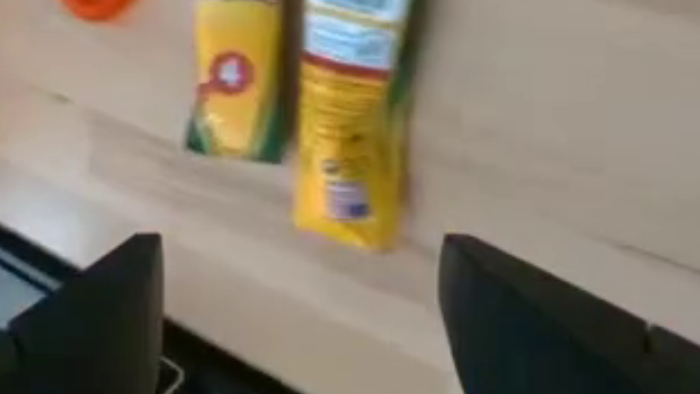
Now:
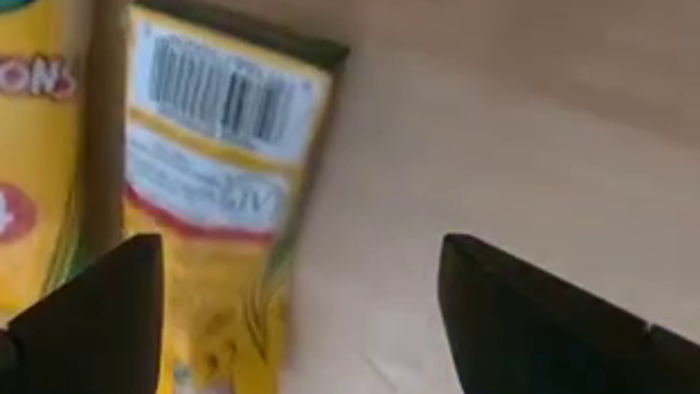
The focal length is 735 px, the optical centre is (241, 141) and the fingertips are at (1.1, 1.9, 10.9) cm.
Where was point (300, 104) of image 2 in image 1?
out of view
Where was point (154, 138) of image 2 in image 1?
[321, 18]
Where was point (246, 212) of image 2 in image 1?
[371, 56]
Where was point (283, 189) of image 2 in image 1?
[392, 38]
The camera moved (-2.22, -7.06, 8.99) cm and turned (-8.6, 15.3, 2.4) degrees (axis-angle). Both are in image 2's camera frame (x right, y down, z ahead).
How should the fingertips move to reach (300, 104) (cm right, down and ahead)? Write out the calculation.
In image 1: out of view, so can't triangulate
Estimated depth ≈ 11.4 cm
Right of the camera = (x − centre x) × depth ÷ focal length = (300 − 241) × 11.4 ÷ 735 = 0.9 cm
Down from the camera = (y − centre y) × depth ÷ focal length = (104 − 141) × 11.4 ÷ 735 = -0.6 cm
Offset = (right, down, depth) − fingertips = (0.9, -0.6, 11.4) − (1.1, 1.9, 10.9) = (-0.2, -2.5, 0.5) cm
Would closing now pinch that exact spot? no
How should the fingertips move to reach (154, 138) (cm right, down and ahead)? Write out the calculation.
In image 1: (321, 18)
Lens distortion: small
With the camera's turn undone = (321, 18) rotated by (8.6, -15.3, -2.4) degrees = (114, -101)
Shift in y = -101 − 138 = -239 px
Pixels from centre = -101 − 141 = -242 px
Depth = (focal length × move down − pixels from centre × move ahead) ÷ shift = (735 × (-7.06) − (-242) × 8.99) ÷ (-239) = (-5189.1 − (-2175.58)) ÷ (-239) = -3013.52 ÷ (-239) = 12.6 cm
Right of the camera = (x − centre x) × depth ÷ focal length = (154 − 241) × 12.6 ÷ 735 = -1.5 cm
Down from the camera = (y − centre y) × depth ÷ focal length = (138 − 141) × 12.6 ÷ 735 = -0.1 cm
Offset = (right, down, depth) − fingertips = (-1.5, -0.1, 12.6) − (1.1, 1.9, 10.9) = (-2.6, -2.0, 1.7) cm
Would closing now pinch that exact spot? no
